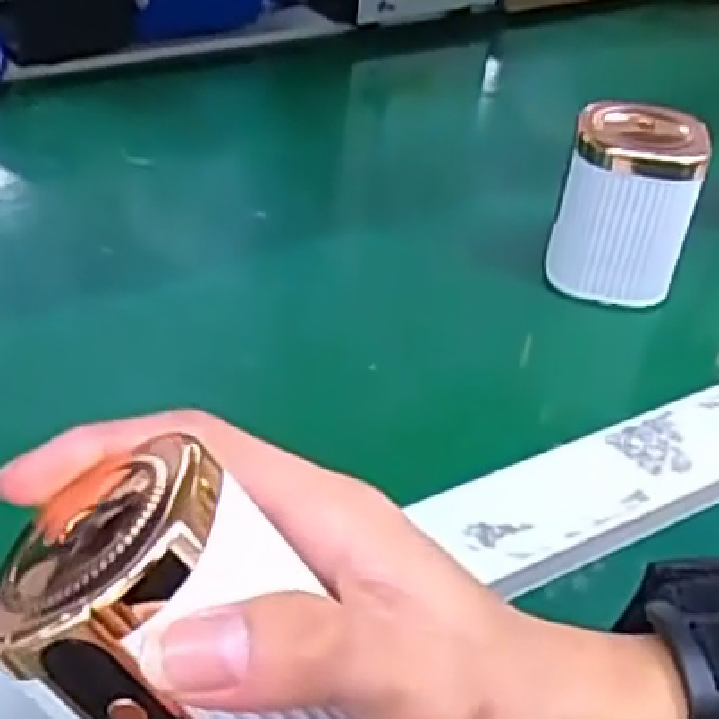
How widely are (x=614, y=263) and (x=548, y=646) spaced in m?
0.255

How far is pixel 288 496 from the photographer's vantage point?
0.806 feet

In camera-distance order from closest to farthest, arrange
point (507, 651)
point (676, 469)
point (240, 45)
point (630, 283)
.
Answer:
point (507, 651), point (676, 469), point (630, 283), point (240, 45)

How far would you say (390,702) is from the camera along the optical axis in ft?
0.677

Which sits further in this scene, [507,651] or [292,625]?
[507,651]

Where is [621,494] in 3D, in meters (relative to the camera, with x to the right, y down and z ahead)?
(0.088, 0.045, 0.375)

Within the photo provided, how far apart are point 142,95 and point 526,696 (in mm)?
481

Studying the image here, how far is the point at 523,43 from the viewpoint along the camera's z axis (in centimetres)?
76.9

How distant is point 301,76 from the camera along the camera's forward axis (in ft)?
2.260

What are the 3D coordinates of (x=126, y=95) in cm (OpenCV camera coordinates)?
(-13.6, -15.4, 62.8)

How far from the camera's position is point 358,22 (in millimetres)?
724

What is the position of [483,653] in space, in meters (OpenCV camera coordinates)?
(0.026, 0.062, 0.233)

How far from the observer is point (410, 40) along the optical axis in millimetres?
740

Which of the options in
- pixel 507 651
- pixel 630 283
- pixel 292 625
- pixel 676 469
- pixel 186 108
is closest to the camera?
pixel 292 625

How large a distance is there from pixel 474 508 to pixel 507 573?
0.084 feet

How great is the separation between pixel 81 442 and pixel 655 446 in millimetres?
228

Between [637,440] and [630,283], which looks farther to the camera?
[630,283]

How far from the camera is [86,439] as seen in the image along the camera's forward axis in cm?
24.6

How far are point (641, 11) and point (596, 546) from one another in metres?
0.568

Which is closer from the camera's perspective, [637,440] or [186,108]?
[637,440]

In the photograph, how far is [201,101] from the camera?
632mm

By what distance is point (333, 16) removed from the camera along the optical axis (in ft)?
2.473

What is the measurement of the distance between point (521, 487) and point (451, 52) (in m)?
0.459
